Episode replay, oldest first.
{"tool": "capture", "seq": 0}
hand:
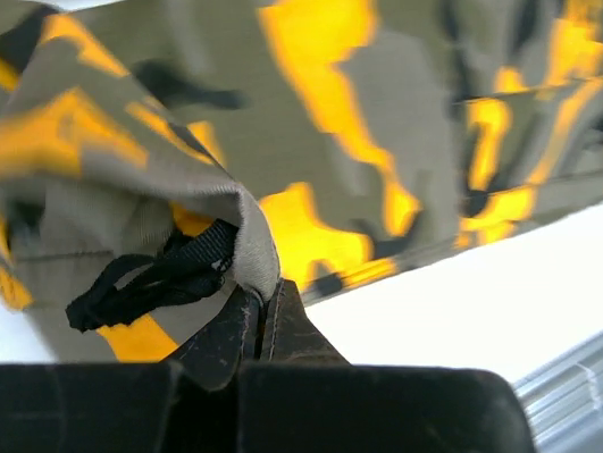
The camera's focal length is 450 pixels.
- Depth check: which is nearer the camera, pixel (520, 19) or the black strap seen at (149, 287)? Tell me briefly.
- It's the black strap seen at (149, 287).
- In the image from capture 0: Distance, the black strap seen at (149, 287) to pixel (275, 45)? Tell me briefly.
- Looks like 7.4 inches.
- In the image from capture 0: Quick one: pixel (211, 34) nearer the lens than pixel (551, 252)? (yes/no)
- yes
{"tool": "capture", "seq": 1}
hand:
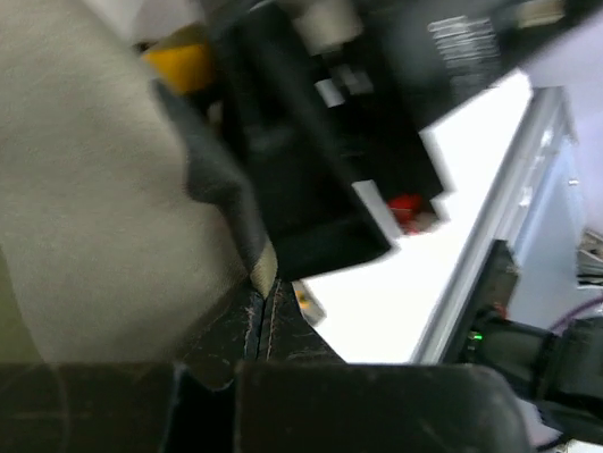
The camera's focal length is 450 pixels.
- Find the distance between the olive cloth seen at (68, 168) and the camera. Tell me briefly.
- About 4.8 inches.
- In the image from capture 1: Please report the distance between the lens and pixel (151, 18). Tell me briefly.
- 6.5 inches, roughly.
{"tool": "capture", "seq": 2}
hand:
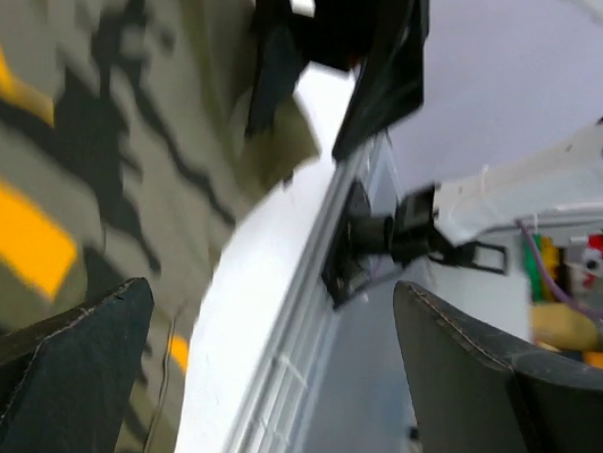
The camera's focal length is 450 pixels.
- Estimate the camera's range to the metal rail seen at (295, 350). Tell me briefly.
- 19.8 inches.
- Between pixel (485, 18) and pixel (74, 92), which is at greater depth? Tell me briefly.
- Pixel (485, 18) is deeper.
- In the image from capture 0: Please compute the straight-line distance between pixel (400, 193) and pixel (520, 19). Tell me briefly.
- They're about 5.7 inches apart.
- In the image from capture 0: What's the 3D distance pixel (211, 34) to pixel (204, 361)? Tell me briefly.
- Close to 9.1 inches.
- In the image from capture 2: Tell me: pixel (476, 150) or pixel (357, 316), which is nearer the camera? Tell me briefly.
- Pixel (357, 316) is in front.
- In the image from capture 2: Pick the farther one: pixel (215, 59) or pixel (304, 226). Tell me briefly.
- It's pixel (304, 226).
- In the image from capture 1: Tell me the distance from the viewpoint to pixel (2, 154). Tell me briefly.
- It's roughly 4.5 inches from the lens.
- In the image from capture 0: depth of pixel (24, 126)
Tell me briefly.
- Looks like 6.6 inches.
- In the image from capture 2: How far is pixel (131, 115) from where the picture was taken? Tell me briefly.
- About 10.6 inches.
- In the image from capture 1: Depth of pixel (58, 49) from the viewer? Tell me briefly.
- Looks like 4.4 inches.
